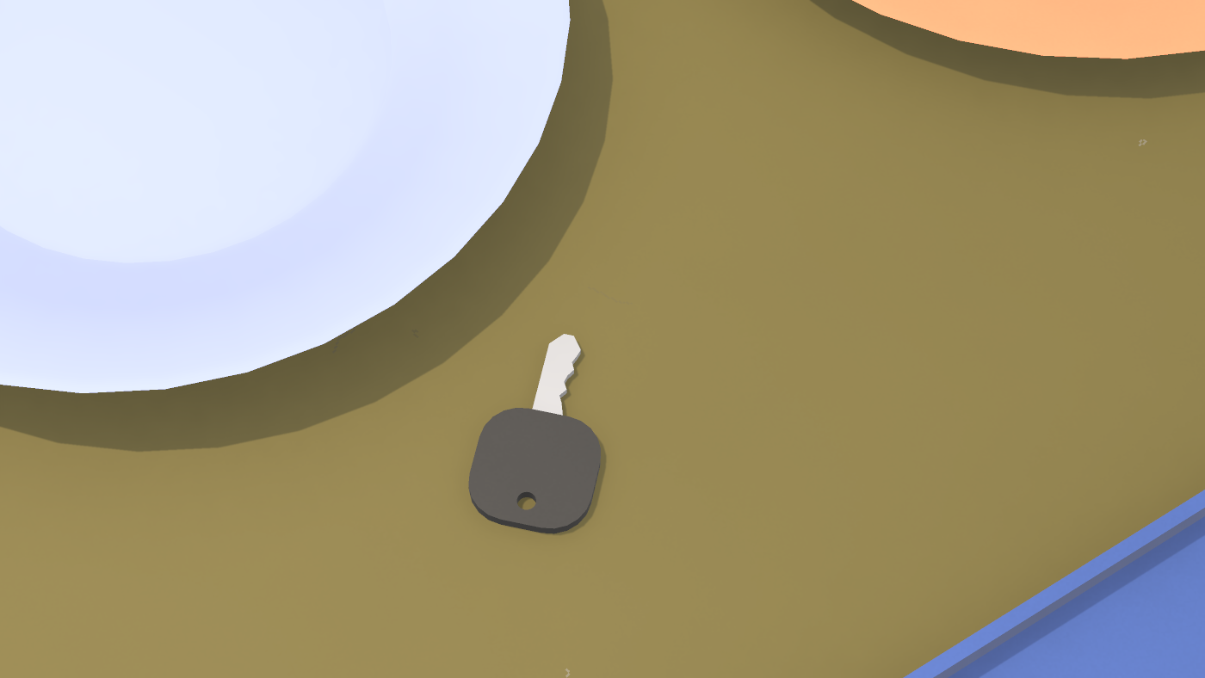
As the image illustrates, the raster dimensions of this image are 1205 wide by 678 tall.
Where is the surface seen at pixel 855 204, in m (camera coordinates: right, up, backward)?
(0.057, 0.030, -0.472)

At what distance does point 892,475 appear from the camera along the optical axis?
44.1 centimetres

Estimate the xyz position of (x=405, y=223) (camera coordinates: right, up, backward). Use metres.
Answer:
(-0.042, 0.025, -0.449)

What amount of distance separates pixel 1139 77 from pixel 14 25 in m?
0.26

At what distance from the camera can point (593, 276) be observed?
0.46 metres

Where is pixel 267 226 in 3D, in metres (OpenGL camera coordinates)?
(-0.074, 0.025, -0.462)

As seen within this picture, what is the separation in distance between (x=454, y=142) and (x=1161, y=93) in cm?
16.4

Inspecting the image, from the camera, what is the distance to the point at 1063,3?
48.3 cm

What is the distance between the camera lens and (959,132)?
1.579 ft

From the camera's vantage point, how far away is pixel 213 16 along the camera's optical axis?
1.601ft

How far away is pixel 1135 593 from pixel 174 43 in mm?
245

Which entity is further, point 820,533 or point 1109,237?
point 1109,237

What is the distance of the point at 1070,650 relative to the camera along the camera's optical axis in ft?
1.38

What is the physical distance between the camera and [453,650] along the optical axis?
0.42 m

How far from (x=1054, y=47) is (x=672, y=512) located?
138mm

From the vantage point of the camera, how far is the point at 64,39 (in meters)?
0.48

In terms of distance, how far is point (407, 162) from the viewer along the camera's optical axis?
0.46 metres

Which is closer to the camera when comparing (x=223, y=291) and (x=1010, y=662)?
(x=1010, y=662)

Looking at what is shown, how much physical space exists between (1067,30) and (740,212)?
85mm

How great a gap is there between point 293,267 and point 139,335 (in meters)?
0.04
